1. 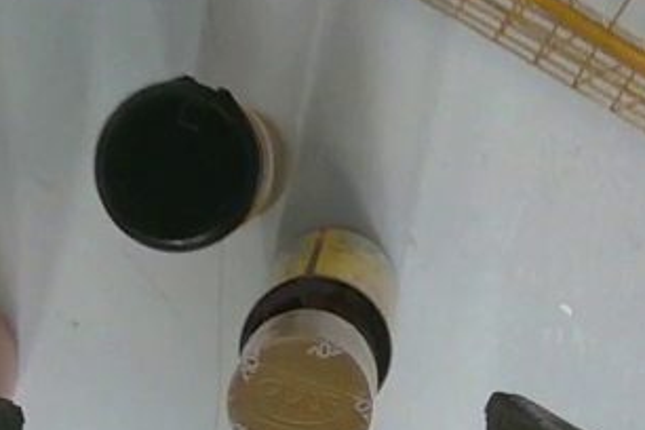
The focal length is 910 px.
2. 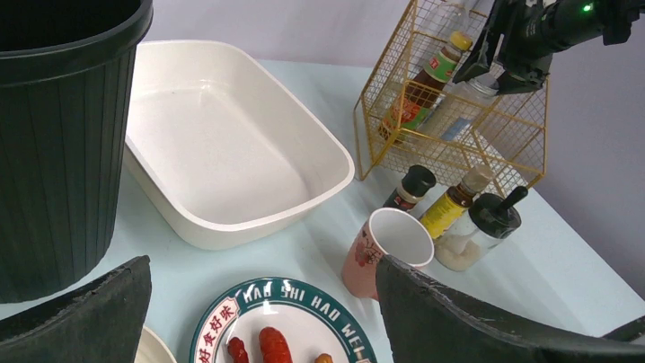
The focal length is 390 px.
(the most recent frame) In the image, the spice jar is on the right.
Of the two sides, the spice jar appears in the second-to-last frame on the left.
